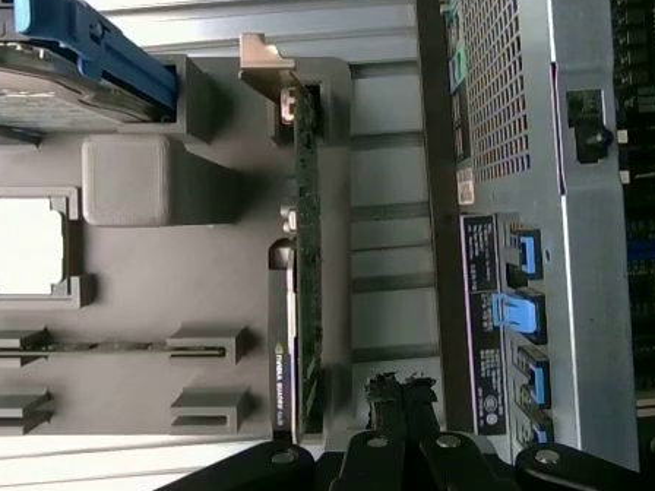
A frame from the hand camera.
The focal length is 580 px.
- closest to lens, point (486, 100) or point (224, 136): point (486, 100)
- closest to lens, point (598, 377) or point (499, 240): point (598, 377)
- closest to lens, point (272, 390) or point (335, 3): point (272, 390)
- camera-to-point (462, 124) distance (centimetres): 27.8
